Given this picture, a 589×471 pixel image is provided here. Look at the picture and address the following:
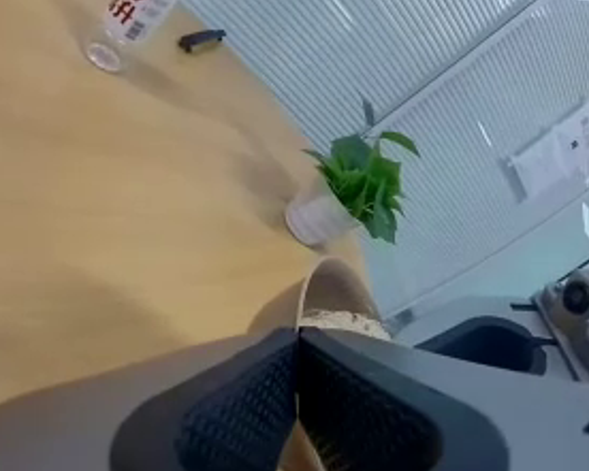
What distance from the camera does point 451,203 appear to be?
1.131 m

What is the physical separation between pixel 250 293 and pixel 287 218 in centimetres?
16.7

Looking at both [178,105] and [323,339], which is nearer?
[323,339]

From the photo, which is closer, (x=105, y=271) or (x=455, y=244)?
(x=105, y=271)

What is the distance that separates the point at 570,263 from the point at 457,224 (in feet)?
2.614

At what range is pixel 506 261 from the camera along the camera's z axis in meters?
1.322

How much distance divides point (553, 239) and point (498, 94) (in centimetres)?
80.4

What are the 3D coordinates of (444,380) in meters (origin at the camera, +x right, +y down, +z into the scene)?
(0.037, 0.037, 0.076)

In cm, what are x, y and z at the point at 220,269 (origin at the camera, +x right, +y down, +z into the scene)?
(-7.7, 3.7, 34.1)

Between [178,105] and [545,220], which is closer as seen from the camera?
[178,105]

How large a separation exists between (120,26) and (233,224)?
27.5 centimetres

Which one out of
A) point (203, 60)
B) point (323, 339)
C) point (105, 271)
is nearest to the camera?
point (323, 339)

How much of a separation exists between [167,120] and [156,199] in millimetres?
144

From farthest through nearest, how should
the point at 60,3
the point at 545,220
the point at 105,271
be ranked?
1. the point at 545,220
2. the point at 60,3
3. the point at 105,271

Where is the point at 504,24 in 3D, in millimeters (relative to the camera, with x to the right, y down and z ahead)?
(645, -606, 731)

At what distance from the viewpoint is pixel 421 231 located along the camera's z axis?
121.4cm

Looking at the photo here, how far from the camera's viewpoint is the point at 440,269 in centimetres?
134.4

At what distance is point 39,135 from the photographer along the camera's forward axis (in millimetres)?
234

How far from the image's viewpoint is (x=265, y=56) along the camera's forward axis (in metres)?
0.808

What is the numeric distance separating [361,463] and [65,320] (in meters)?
0.206

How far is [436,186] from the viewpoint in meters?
1.089

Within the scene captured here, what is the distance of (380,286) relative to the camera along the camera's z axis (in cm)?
141.0

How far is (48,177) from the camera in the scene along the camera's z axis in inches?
8.97
